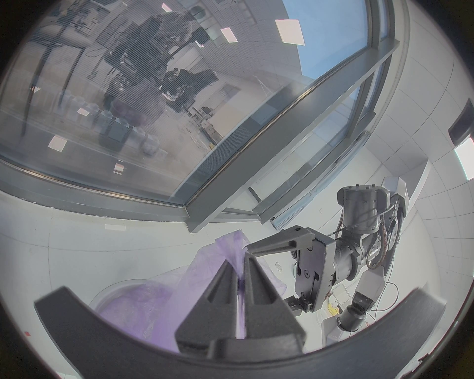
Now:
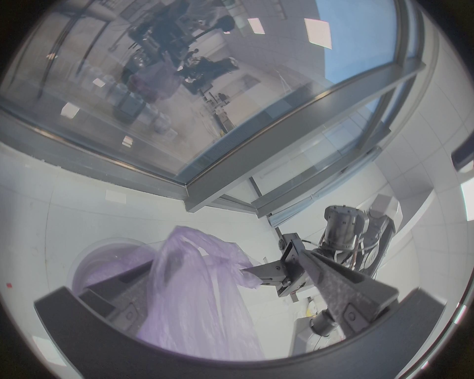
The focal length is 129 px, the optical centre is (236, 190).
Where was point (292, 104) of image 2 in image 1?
[277, 106]
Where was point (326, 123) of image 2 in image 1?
[314, 119]
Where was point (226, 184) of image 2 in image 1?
[227, 197]
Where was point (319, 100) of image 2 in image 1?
[303, 99]
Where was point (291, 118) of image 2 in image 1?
[279, 120]
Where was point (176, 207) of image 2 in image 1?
[178, 230]
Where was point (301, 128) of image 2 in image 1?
[291, 128]
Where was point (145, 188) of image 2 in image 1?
[143, 215]
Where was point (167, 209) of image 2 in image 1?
[169, 233]
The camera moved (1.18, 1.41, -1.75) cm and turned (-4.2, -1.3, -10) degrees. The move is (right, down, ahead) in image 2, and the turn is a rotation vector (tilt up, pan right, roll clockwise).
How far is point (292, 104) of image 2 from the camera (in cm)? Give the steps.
Match in image 1: (277, 106)
Lens distortion: too large to triangulate
Estimated depth ~ 56.1 cm
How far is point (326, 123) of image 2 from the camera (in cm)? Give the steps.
Match in image 1: (314, 119)
Lens distortion: too large to triangulate
Estimated depth ~ 49.3 cm
